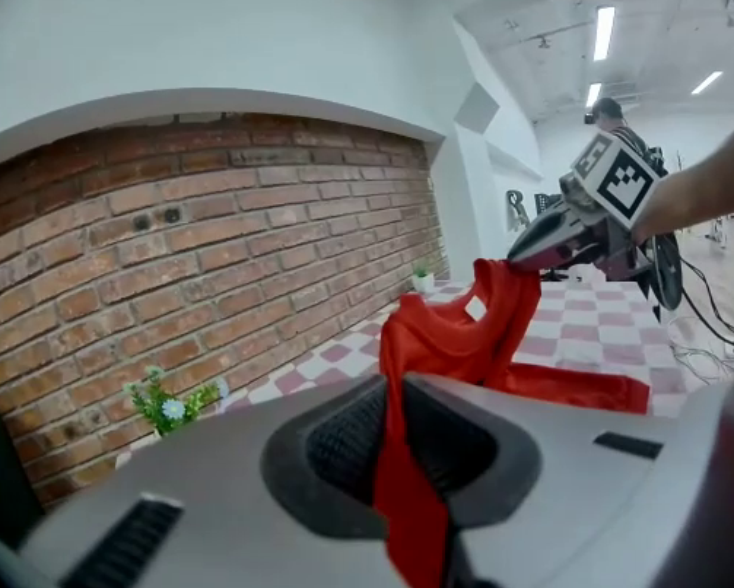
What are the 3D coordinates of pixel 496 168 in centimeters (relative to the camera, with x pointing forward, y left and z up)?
(175.9, -128.2, 123.7)

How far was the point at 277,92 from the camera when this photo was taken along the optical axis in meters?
0.378

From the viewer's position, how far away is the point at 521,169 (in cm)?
239.8

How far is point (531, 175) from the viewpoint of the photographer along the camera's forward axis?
117.16 inches

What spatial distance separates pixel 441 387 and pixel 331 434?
0.051m

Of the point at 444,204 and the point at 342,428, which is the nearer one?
the point at 342,428

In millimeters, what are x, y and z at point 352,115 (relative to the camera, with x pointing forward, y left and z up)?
(566, 58, 554)

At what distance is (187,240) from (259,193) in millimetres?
211

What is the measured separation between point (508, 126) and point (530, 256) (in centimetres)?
270.5

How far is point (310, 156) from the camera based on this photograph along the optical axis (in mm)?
594

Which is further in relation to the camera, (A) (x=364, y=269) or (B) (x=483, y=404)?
(A) (x=364, y=269)

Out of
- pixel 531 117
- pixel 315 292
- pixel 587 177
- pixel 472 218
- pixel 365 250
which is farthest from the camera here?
pixel 531 117

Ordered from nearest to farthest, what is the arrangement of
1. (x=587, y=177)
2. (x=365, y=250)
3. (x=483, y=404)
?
(x=483, y=404)
(x=587, y=177)
(x=365, y=250)

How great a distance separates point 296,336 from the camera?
619 millimetres

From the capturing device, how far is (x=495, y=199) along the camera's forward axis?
1.092 meters

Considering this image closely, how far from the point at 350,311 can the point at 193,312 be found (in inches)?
17.63

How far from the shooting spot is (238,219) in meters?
0.495

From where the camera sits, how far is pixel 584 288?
496 millimetres

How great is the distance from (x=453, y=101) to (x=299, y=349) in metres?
1.197

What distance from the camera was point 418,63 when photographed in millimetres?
708

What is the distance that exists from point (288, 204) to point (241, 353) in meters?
0.410

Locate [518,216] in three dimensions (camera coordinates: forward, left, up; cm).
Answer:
(176.2, -146.4, 72.9)

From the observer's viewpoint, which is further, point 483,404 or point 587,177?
point 587,177
